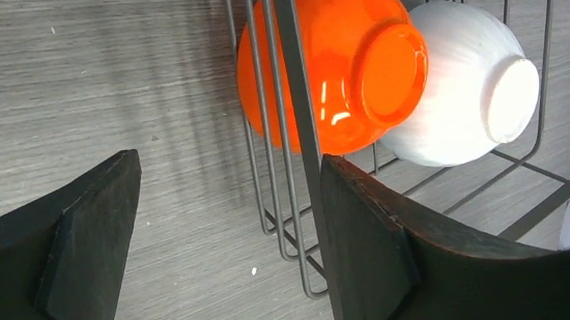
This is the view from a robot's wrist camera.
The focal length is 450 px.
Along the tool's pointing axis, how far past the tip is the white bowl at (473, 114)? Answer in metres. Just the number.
0.088
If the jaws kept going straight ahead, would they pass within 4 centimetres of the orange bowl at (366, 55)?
No.
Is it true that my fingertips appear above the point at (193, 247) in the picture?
Yes.
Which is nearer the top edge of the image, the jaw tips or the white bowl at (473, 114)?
The white bowl at (473, 114).
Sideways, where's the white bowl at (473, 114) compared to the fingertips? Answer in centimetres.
right by 14.7
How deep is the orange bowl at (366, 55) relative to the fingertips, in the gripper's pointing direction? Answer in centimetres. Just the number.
7.1
